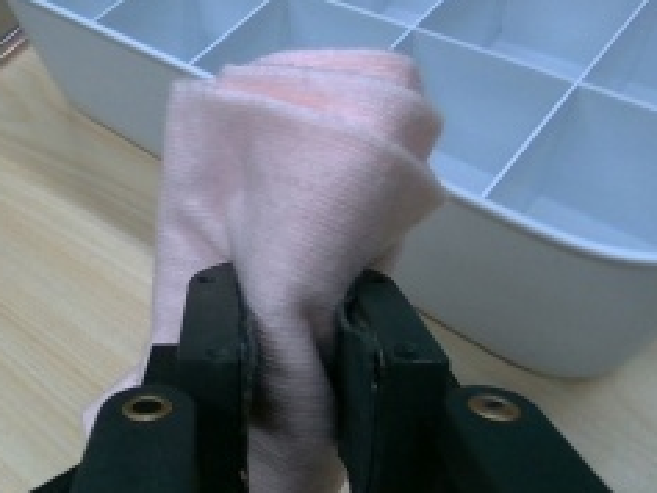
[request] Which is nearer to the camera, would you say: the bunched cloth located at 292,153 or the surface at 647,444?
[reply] It's the bunched cloth located at 292,153.
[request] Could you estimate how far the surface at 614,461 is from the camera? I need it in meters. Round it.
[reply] It's roughly 0.20 m from the lens.
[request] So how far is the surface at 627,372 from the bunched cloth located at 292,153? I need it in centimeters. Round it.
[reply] Roughly 17 cm.
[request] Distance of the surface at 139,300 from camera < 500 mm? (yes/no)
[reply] yes
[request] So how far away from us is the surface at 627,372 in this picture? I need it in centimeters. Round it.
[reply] That's 21 cm.
